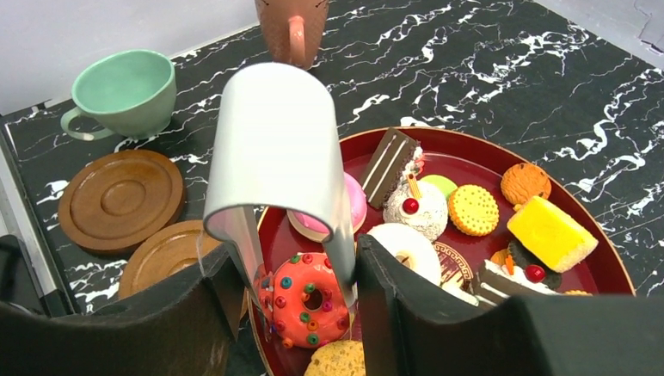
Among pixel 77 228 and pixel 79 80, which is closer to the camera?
pixel 77 228

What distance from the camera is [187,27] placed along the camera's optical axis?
1.662ft

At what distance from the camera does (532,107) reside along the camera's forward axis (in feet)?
1.46

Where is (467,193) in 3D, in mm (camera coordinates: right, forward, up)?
(122, 339, -5)

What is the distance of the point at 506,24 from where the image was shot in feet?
1.79

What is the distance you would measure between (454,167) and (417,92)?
11.7cm

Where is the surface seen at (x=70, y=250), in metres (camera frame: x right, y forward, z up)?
(-0.226, 0.311, -0.054)

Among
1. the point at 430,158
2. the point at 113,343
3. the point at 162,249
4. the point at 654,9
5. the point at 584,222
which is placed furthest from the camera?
the point at 654,9

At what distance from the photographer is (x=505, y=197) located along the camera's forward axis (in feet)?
1.19

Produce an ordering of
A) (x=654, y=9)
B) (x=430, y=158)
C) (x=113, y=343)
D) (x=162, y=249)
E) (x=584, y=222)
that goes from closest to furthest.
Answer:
1. (x=113, y=343)
2. (x=162, y=249)
3. (x=584, y=222)
4. (x=430, y=158)
5. (x=654, y=9)

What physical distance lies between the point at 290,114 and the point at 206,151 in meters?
0.31

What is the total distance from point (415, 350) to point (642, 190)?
1.448ft

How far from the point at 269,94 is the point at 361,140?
0.28 metres

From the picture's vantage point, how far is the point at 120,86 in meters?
0.38

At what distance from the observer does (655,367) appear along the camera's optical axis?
0.03m

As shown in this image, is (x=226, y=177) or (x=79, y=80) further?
(x=79, y=80)

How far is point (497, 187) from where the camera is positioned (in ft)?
1.21

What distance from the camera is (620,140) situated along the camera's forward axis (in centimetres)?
42.3

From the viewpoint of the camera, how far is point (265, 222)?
311 mm

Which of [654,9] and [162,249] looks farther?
[654,9]

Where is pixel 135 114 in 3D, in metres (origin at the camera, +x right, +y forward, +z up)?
(-0.179, 0.335, 0.067)

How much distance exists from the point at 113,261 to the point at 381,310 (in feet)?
0.98

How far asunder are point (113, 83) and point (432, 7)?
0.44 metres
